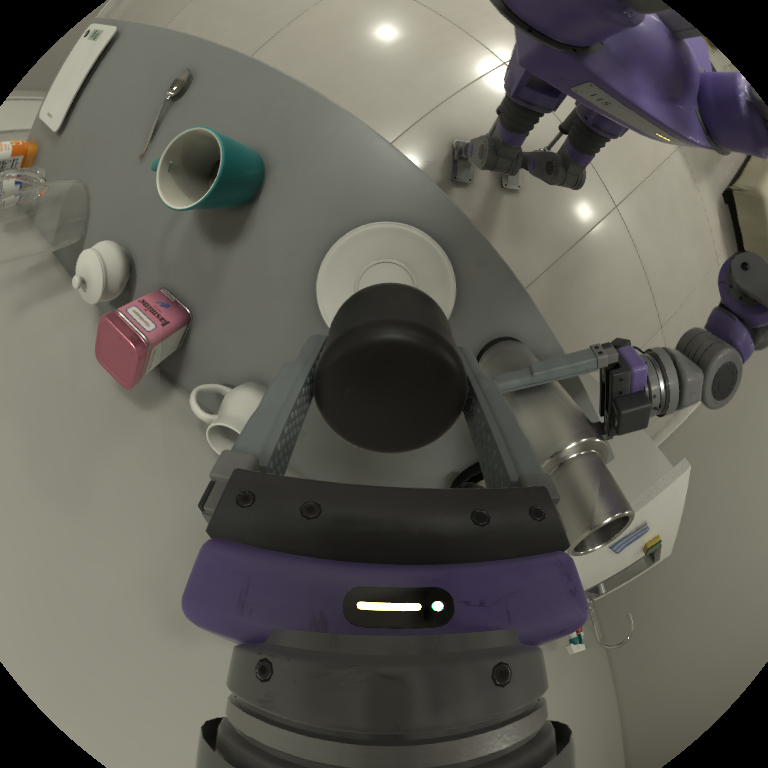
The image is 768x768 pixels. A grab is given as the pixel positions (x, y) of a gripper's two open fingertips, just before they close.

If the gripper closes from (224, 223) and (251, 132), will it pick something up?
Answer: No

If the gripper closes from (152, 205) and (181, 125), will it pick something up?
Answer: No

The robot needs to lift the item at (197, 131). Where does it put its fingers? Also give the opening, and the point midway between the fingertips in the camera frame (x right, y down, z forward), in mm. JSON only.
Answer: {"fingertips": [[192, 214], [222, 128]], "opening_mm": 90, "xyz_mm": [-166, -198, 176]}

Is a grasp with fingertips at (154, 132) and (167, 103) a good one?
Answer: No

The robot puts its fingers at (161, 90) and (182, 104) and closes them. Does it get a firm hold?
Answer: Yes

